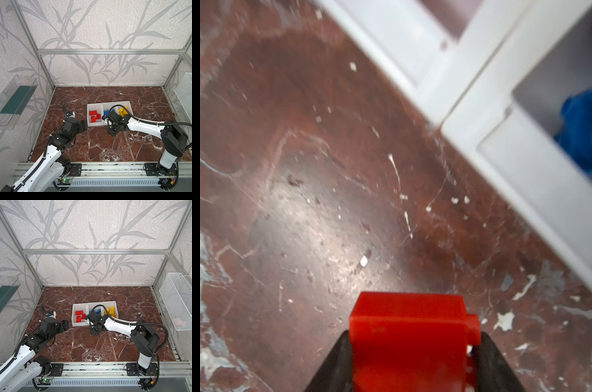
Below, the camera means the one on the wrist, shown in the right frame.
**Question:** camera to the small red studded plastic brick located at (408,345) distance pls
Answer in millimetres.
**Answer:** 82 millimetres

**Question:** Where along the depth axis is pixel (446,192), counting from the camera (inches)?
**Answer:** 5.3 inches

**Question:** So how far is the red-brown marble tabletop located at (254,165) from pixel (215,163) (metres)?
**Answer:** 0.023 metres

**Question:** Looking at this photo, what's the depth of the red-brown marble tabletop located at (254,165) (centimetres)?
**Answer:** 14.8 centimetres

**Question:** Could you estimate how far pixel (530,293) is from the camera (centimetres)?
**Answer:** 13.2 centimetres

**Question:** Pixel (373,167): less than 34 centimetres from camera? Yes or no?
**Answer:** yes

